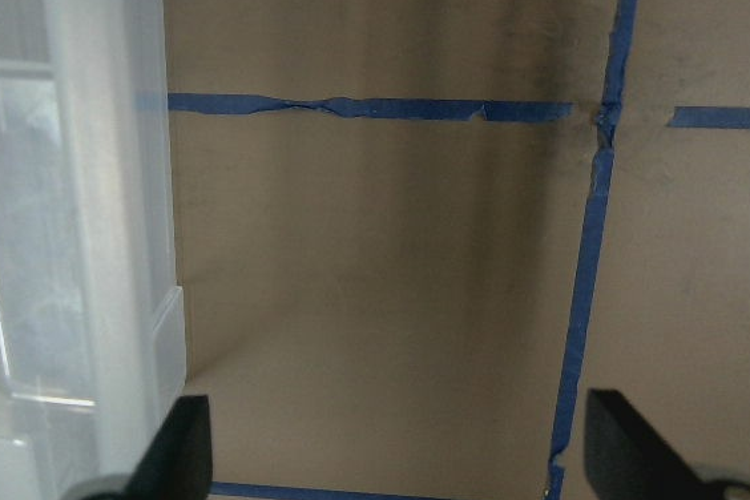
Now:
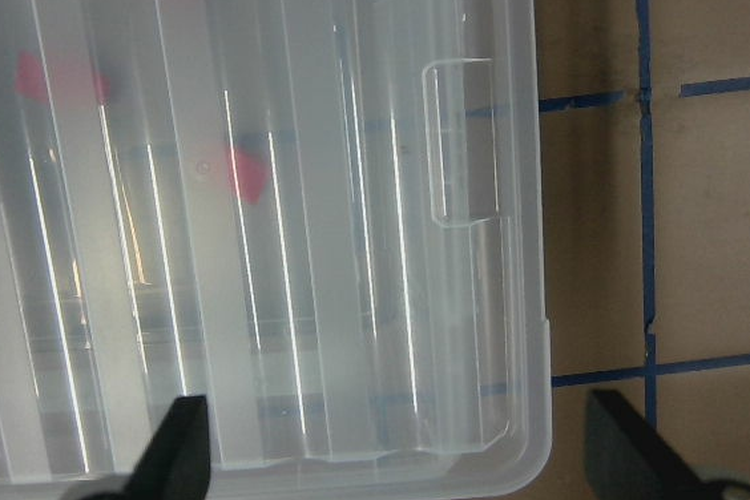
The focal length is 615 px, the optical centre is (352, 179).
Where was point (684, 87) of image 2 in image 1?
[680, 110]
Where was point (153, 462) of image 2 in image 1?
on the gripper
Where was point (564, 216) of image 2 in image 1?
[447, 284]
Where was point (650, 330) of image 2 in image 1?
[558, 462]
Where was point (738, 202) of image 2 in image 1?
[735, 307]
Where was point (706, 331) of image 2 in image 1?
hidden
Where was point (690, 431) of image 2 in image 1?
out of view
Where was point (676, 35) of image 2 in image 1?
[683, 18]
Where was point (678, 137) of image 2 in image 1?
[655, 192]
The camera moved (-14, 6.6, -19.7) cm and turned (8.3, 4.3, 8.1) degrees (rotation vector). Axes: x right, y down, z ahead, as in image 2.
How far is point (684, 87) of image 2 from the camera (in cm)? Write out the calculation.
Same point in image 1: (680, 110)
Lens distortion: small
Corrected for the turn = (680, 110) rotated by (-8.3, -4.3, -8.1) degrees = (614, 160)
Parallax in y = 160 − 87 = 73 px
Pixels from centre = 160 − 179 = -19 px
Depth = (focal length × move down − pixels from centre × move ahead) / parallax = (615 × 6.6 − (-19) × (-19.7)) / 73 = (4059 − 374.3) / 73 = 3684.7 / 73 = 50.5 cm
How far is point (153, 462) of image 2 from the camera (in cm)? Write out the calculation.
Same point in image 1: it moves with the camera, so can't triangulate
Estimated depth ≈ 11.5 cm
